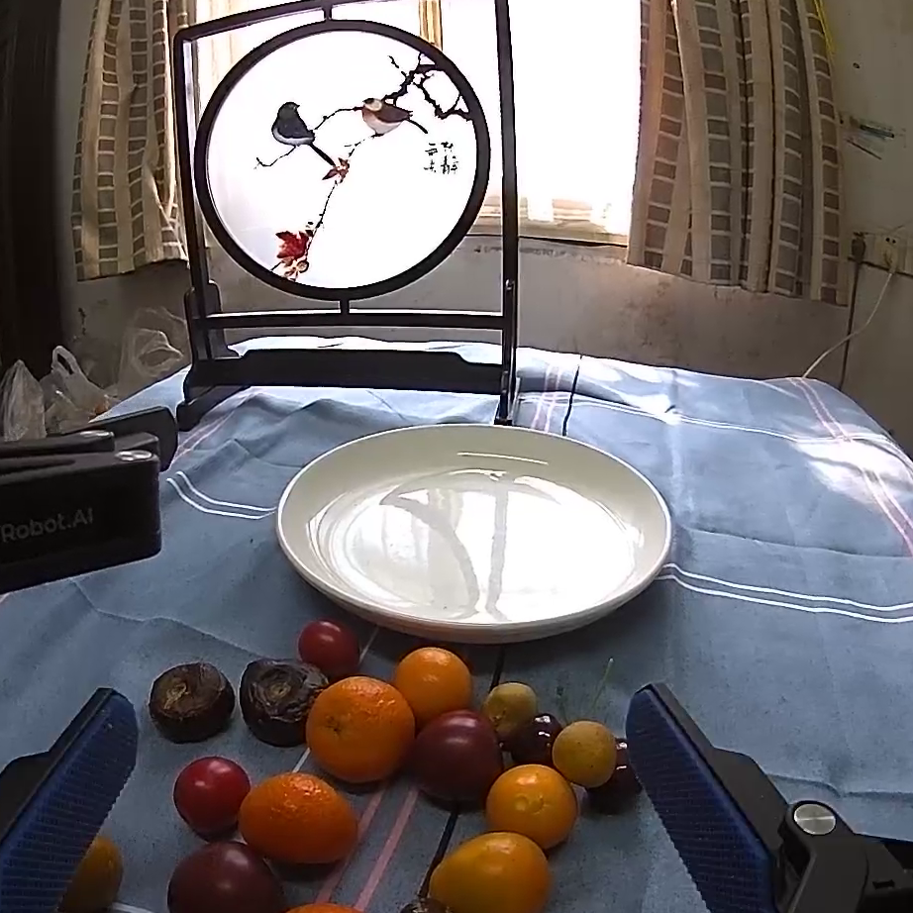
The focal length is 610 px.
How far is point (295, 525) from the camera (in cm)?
39.1
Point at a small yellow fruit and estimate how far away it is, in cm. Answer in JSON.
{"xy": [92, 888], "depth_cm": 17.8}
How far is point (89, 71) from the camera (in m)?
0.978
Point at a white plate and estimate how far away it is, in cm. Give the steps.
Location: (439, 531)
Edge pixels: (277, 533), (670, 533)
Size in pixels = 670 - 277 = 393 px
Real size ≈ 24.4 cm
Distance from the camera = focal length × real size / size in pixels = 610 × 24.4 / 393 = 37.9 cm
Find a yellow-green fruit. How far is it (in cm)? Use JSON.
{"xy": [581, 751], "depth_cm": 21.1}
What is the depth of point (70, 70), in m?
1.201
